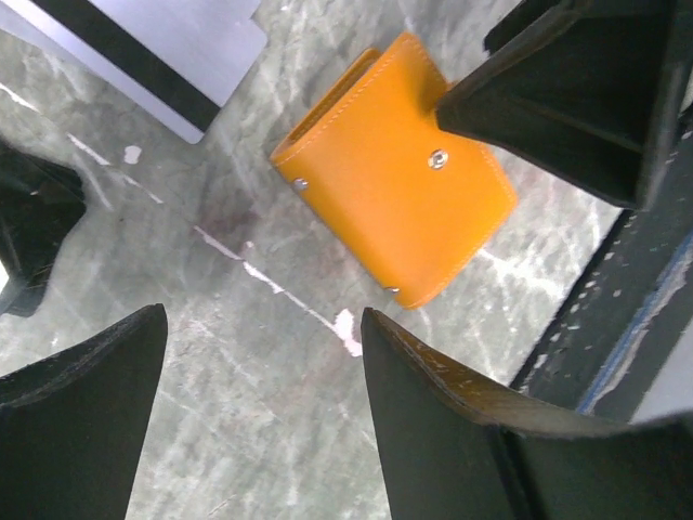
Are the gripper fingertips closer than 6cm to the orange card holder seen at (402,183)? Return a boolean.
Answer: False
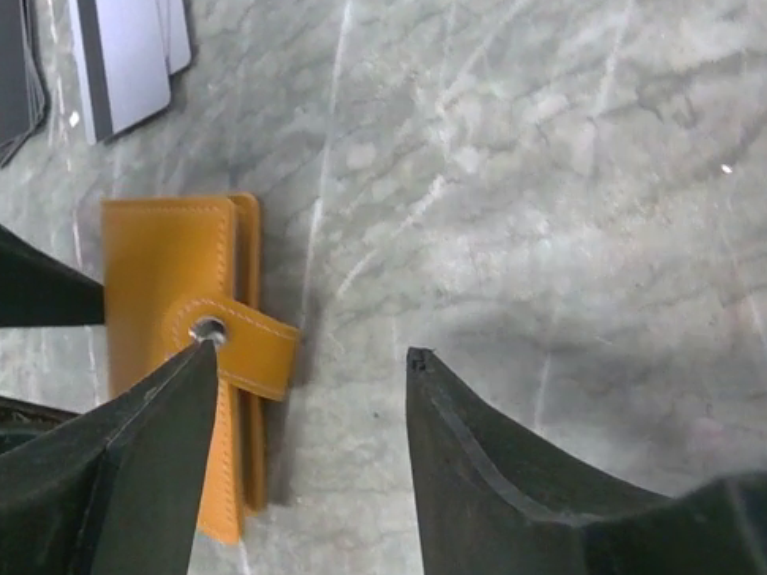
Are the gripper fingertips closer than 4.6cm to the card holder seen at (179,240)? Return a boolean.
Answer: False
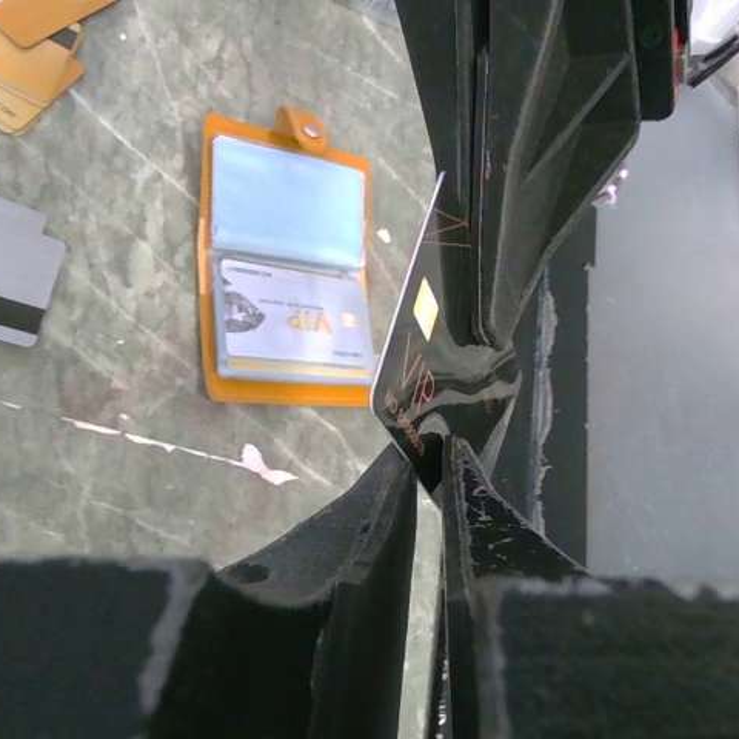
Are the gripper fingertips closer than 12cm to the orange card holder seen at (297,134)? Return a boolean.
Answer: False
